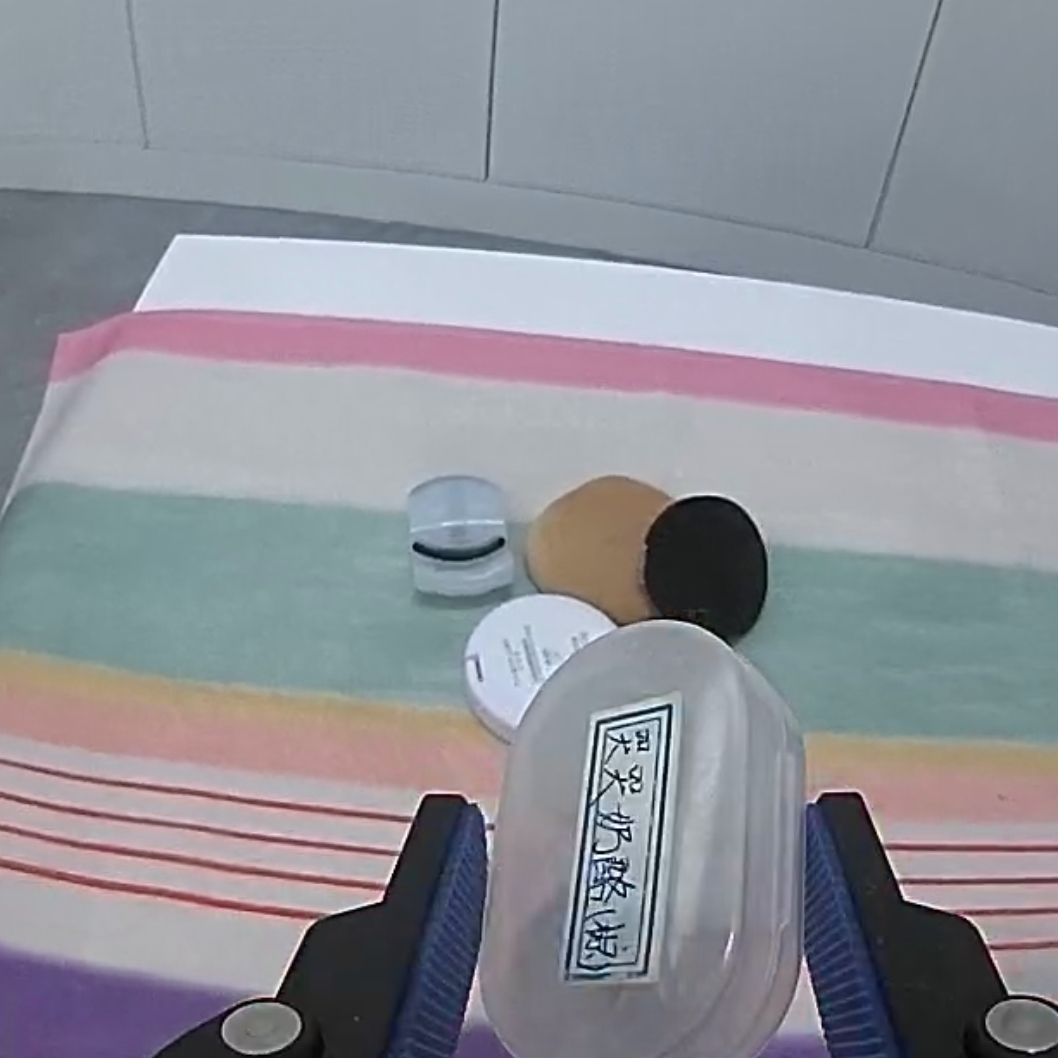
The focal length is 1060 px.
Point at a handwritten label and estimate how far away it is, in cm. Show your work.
Position in the image: (634, 744)
Endpoints: (606, 983), (634, 703)
Size in the image = sqrt((634 - 606)^2 + (983 - 703)^2) = 281 px
Real size ≈ 3.3 cm
Distance from the camera = focal length * real size / size in the image = 1060 * 3.3 / 281 = 12.4 cm
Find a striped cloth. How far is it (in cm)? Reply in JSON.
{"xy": [202, 705], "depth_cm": 34.3}
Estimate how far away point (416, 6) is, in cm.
105.7
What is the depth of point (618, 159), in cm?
119.2
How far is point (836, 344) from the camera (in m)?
0.506
